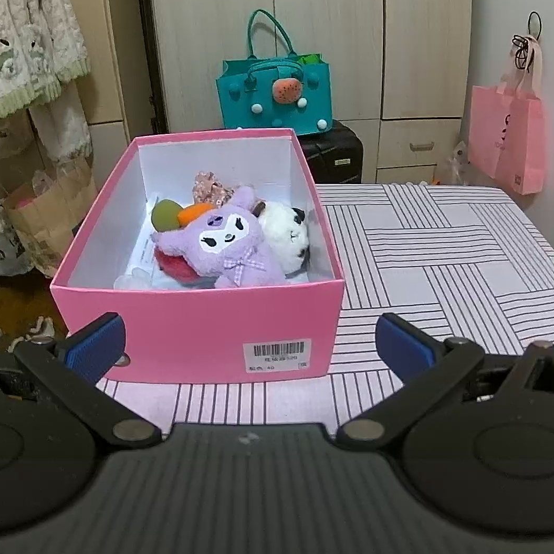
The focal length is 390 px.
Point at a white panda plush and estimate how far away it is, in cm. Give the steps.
Location: (288, 228)
Endpoints: (274, 202), (303, 267)
Size in the image = √((303 - 274)² + (267 - 202)²) = 71 px
Physical size ≈ 7.0 cm
Distance from the camera = focal length × physical size / size in the image = 390 × 7.0 / 71 = 38.5 cm
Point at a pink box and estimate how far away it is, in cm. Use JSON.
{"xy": [188, 331], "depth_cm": 25.5}
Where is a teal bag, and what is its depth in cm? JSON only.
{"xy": [275, 92], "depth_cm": 91.3}
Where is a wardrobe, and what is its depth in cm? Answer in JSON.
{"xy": [294, 6], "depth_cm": 98.8}
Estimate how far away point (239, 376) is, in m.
0.287
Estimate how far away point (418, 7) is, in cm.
99.6
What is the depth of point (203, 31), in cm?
100.9
